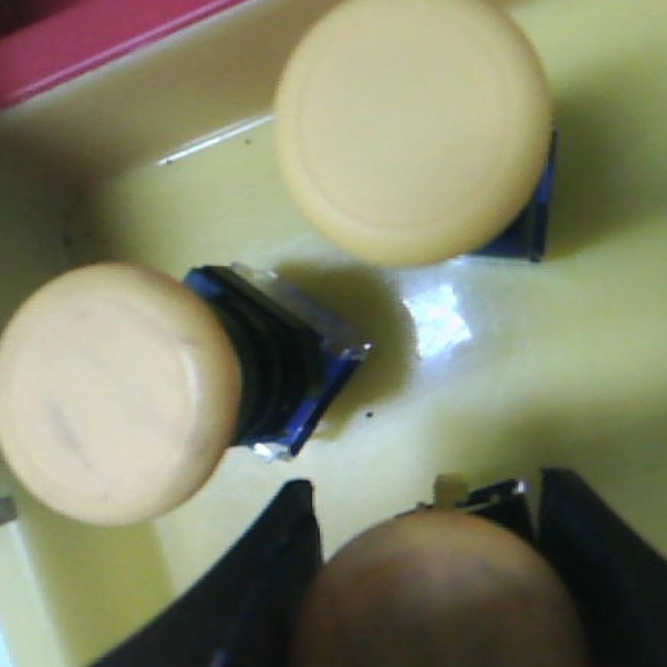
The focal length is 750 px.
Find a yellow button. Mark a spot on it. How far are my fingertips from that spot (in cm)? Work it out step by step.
Where the fingertips would meet: at (442, 536), depth ≈ 11.7 cm
Yellow button: at (413, 98), depth ≈ 10.0 cm
Ahead = object depth - fingertip depth = 10.0 - 11.7 = -1.7 cm
Right of the fingertips ≈ -0.4 cm
Down from the fingertips ≈ -6.2 cm
Distance = √(ahead² + right² + down²) = √((-1.7)² + (-0.4)² + (-6.2)²) = 6.4 cm
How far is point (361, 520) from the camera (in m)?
0.182
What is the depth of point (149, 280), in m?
0.110
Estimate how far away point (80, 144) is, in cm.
17.7
